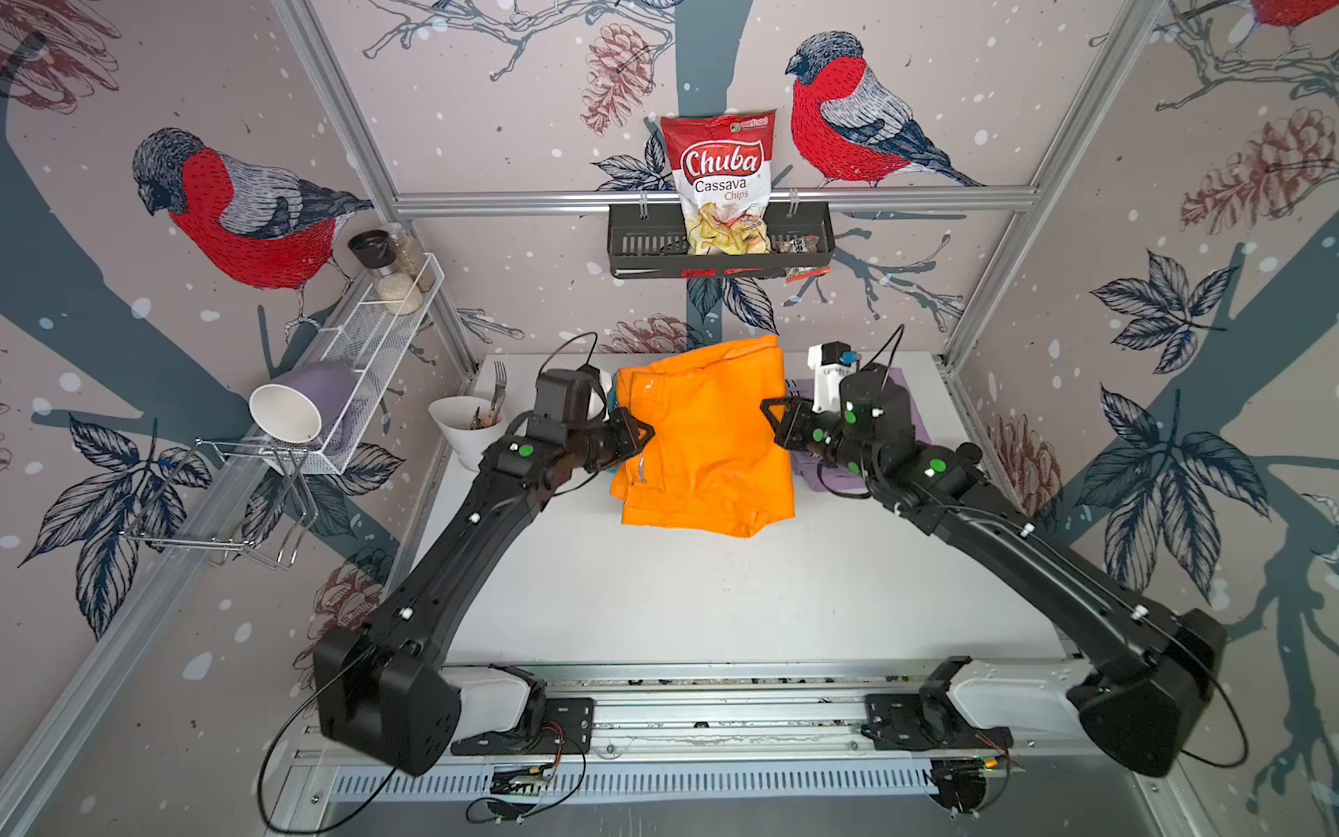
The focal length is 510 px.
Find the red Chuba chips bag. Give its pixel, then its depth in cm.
(727, 201), 85.4 cm
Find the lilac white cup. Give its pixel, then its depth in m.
(300, 407), 0.619 m
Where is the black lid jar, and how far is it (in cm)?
(378, 258), 79.5 cm
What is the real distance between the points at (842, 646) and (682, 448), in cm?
43.9
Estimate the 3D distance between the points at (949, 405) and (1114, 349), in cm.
38.1
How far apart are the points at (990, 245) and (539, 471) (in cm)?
104.2
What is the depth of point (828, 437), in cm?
61.2
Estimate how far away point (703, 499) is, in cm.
77.4
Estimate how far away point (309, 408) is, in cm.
62.0
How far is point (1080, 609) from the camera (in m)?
0.43
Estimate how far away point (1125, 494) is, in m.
0.80
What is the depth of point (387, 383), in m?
0.77
